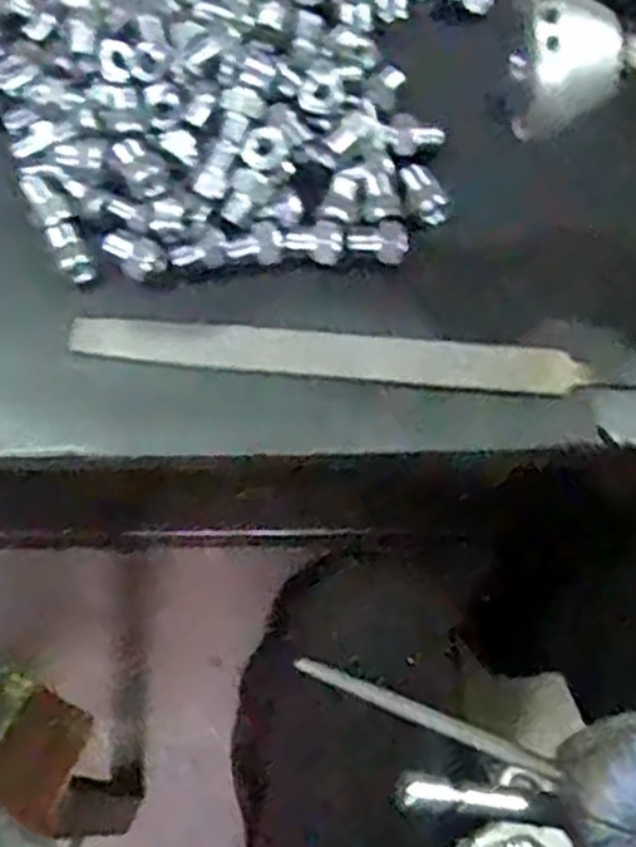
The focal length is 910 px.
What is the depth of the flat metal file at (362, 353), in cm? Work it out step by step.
Opposite edges: (68, 336), (590, 376)
Physical size: about 26.4 cm
Apparent size = sqrt((590 - 68)^2 + (376 - 336)^2) = 524 px
Depth = focal length * physical size / apparent size = 910 * 26.4 / 524 = 45.8 cm
